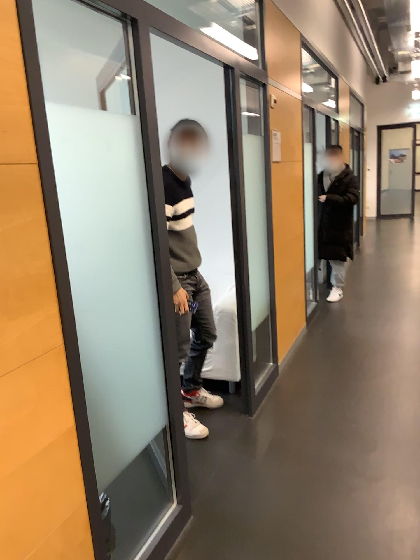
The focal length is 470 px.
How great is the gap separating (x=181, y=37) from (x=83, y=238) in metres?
1.09

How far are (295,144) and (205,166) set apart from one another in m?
0.83

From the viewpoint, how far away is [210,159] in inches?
151

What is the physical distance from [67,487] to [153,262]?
0.84 metres

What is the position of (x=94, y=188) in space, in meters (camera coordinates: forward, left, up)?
(1.49, 0.37, 0.27)

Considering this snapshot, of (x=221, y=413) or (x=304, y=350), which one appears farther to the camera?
(x=304, y=350)

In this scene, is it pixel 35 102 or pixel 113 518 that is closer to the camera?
pixel 35 102

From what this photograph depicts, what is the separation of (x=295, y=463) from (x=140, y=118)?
1855mm

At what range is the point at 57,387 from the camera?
4.30ft

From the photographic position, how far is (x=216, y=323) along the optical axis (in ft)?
10.8

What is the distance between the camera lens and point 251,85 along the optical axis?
309cm

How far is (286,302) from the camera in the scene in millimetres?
3836

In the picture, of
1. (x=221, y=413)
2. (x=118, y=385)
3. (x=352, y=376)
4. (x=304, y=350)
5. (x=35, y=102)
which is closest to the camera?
(x=35, y=102)

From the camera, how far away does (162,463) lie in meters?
2.47

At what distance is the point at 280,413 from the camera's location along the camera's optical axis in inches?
115

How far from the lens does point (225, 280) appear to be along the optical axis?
3.95 m

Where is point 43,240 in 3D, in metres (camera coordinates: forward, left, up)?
(1.24, 0.44, 0.09)

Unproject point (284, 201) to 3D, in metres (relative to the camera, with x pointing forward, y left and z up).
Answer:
(3.76, -0.61, 0.59)

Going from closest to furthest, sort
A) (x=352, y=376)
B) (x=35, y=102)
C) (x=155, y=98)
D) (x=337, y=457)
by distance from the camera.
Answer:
1. (x=35, y=102)
2. (x=337, y=457)
3. (x=352, y=376)
4. (x=155, y=98)

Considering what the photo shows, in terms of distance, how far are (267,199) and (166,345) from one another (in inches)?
66.6

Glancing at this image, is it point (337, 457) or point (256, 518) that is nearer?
point (256, 518)

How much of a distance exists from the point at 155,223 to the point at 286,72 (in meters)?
2.58

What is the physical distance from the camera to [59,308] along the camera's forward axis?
1.31 m
